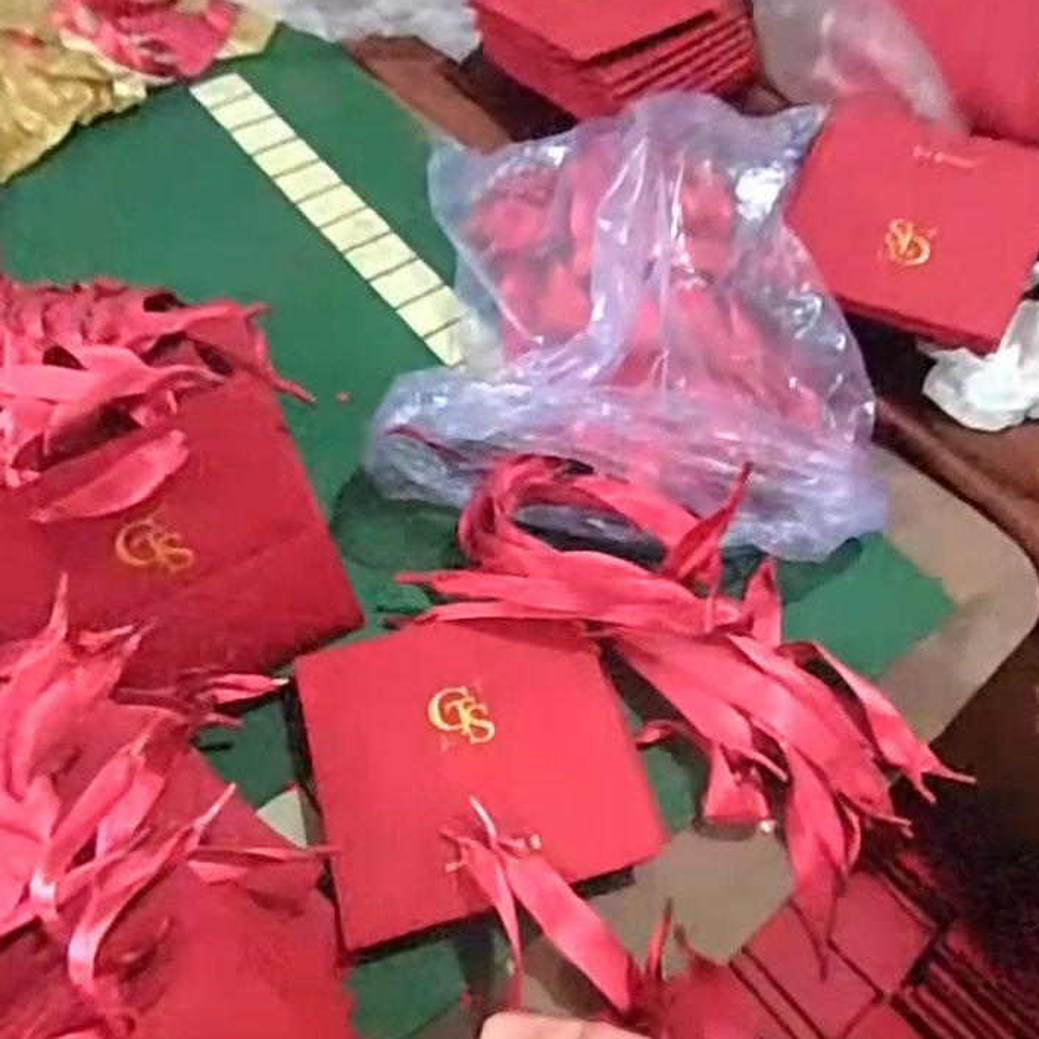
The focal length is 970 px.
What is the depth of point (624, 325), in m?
0.512
